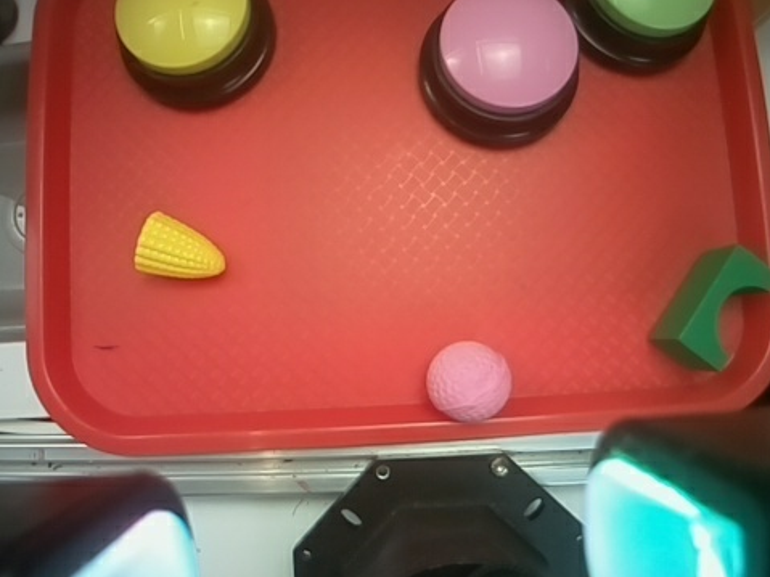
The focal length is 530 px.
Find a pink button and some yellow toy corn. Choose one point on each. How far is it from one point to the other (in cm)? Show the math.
Pink button: at (508, 47), depth ≈ 25.7 cm
Yellow toy corn: at (176, 248), depth ≈ 26.3 cm
Offset across the image ≈ 19.3 cm
Depth offset = 26.3 - 25.7 = 0.6 cm
Total distance = √(offset across the image² + depth offset²) = √(19.3² + 0.6²) = 19.3 cm
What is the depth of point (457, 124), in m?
0.279
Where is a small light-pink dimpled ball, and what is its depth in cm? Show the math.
Location: (468, 378)
Edges: (426, 382), (511, 382)
Span in the image = 511 - 426 = 85 px
Real span ≈ 4.1 cm
Distance = focal length · real span / span in the image = 530 · 4.1 / 85 = 25.6 cm
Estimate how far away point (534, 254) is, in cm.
28.8
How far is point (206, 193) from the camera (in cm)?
28.7
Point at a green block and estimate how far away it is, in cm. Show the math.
Location: (711, 307)
Edges: (681, 361), (749, 250)
Span in the image = √((749 - 681)² + (361 - 250)²) = 130 px
Real span ≈ 6.6 cm
Distance = focal length · real span / span in the image = 530 · 6.6 / 130 = 26.9 cm
